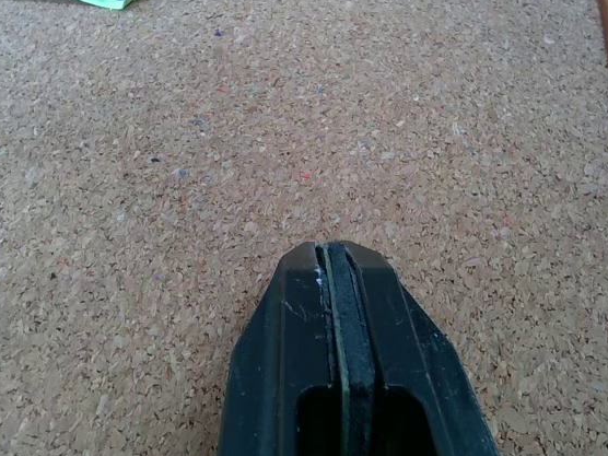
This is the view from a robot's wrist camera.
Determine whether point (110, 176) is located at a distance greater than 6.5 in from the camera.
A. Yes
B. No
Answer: B
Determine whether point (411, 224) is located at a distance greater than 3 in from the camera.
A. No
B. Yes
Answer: B
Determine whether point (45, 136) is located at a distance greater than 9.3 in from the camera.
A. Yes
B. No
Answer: B
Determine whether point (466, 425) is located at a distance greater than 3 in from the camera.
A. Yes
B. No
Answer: B
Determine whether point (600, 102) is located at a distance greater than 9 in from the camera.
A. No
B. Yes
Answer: A
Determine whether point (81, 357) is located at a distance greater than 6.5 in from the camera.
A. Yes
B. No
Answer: B
